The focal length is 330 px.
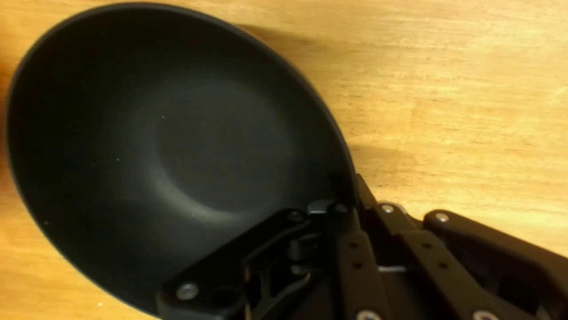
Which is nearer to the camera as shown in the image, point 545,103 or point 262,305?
point 262,305

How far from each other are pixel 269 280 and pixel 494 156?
0.169m

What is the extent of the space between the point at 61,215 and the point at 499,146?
0.258 meters

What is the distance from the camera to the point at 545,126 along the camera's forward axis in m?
0.195

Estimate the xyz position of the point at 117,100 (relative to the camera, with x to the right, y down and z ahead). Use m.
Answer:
(-0.092, -0.033, 0.178)

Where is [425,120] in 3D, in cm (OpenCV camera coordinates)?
(8.5, -2.5, 19.7)

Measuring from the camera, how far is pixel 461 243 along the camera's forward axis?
4.35 inches

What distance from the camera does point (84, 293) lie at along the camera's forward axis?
28.0 cm

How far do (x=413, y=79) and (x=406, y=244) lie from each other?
12.1cm

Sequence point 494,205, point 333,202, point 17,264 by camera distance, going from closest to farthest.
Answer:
1. point 333,202
2. point 494,205
3. point 17,264

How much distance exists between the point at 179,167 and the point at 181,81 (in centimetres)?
5.8

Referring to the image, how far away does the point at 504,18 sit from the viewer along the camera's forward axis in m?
0.171

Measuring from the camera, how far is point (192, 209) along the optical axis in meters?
0.220

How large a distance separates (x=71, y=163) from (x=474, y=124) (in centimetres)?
23.4

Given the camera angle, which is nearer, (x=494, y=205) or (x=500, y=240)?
(x=500, y=240)

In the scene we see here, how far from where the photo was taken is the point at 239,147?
7.93 inches

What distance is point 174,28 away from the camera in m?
0.136

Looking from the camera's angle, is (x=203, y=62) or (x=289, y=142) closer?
(x=203, y=62)

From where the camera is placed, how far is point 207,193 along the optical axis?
0.218 meters

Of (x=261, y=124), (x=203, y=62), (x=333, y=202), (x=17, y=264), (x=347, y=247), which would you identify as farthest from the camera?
(x=17, y=264)

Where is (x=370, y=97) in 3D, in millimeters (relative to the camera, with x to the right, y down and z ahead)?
(50, -38, 193)

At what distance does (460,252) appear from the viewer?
0.112 meters

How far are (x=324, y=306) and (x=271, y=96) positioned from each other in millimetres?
122
